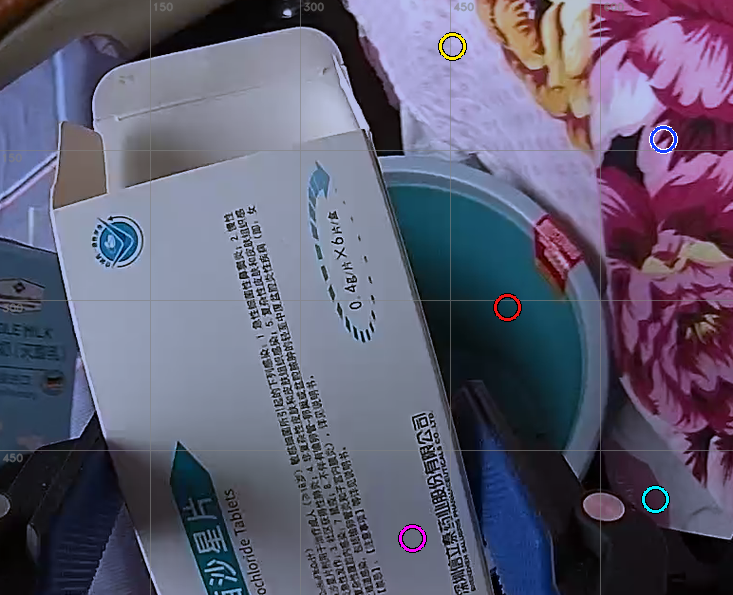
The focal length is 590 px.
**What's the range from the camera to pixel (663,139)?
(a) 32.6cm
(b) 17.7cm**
(b) 17.7cm

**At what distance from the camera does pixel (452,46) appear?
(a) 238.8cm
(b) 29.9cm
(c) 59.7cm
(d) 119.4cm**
(b) 29.9cm

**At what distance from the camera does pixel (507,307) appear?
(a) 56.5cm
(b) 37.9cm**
(b) 37.9cm

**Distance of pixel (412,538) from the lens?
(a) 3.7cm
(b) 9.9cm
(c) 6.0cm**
(b) 9.9cm

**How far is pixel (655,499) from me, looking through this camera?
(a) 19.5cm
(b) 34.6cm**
(b) 34.6cm

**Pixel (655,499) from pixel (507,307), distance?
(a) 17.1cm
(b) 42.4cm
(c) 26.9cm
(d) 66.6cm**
(a) 17.1cm

